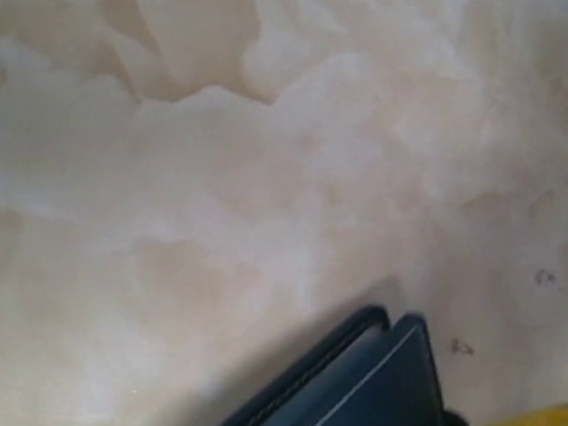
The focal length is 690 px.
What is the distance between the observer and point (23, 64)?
0.128 meters

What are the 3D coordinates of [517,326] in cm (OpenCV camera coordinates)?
(8.2, 4.0, 24.0)

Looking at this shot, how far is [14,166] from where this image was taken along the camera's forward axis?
12.8cm

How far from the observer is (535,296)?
0.809 ft

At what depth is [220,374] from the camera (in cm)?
15.9

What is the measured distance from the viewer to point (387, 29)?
191 millimetres

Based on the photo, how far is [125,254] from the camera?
0.142 metres

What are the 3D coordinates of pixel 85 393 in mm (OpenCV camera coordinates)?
(-40, 36, 138)

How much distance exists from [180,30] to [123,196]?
0.123 ft

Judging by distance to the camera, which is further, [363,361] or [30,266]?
[363,361]

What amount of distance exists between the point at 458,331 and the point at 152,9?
136 millimetres

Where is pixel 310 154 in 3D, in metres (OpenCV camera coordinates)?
(0.007, -0.015, 0.174)

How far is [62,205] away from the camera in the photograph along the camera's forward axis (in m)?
0.134

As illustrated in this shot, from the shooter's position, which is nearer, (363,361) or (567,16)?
(363,361)

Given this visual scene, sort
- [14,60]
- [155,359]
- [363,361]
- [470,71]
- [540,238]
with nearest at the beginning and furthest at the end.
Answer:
1. [14,60]
2. [155,359]
3. [363,361]
4. [470,71]
5. [540,238]

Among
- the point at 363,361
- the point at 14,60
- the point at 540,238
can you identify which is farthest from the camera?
the point at 540,238

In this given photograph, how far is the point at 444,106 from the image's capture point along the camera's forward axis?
0.683 feet

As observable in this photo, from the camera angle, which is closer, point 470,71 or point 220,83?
point 220,83

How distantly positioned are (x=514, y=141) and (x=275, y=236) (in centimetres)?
10.8

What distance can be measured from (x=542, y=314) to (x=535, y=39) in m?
0.098

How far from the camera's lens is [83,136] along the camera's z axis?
0.136 metres

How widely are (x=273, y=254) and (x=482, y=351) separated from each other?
9.8cm

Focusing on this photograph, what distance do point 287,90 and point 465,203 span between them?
7.8 centimetres
